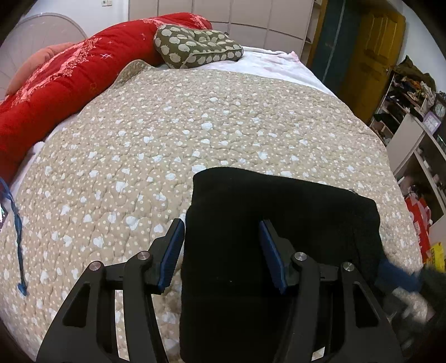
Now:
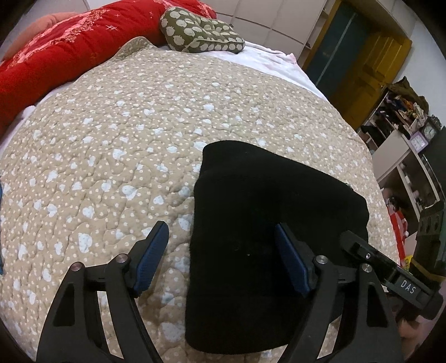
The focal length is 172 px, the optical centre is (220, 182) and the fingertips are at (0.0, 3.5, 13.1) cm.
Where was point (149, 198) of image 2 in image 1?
[150, 227]
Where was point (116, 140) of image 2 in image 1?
[119, 172]
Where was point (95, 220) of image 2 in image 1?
[104, 249]
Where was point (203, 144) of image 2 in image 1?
[200, 168]
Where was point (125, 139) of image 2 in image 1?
[127, 170]
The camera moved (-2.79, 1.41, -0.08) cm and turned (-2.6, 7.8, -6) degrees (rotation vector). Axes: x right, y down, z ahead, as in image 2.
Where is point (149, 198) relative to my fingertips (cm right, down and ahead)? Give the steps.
Match in image 1: (150, 227)
Lens distortion: too large to triangulate
Depth ~ 14.4 cm
Right of the camera ~ -6.3 cm
Down from the camera ~ 1.4 cm
Offset = (right, down, depth) - fingertips = (-6.3, 1.4, 14.4) - (0.0, 3.5, 13.1) = (-6.3, -2.1, 1.3) cm
Would the fingertips close on that exact spot? no
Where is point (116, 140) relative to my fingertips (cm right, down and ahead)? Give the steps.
Match in image 1: (119, 172)
Lens distortion: significant, but it mostly cancels in the depth
With the camera's turn undone = (119, 172) rotated by (2.6, -7.8, 6) degrees = (86, 150)
Parallax in x = 86 - 116 = -30 px
Pixels from centre = 86 - 220 = -134 px
Depth = (focal length * move right - pixels from centre * move ahead) / parallax = (172 * (-2.79) - (-134) * (-0.08)) / (-30) = (-479.88 - 10.72) / (-30) = -490.6 / (-30) = 16.4 cm
Right of the camera ~ -11.7 cm
Down from the camera ~ -4.8 cm
Offset = (right, down, depth) - fingertips = (-11.7, -4.8, 16.4) - (0.0, 3.5, 13.1) = (-11.7, -8.3, 3.3) cm
Would the fingertips close on that exact spot? no
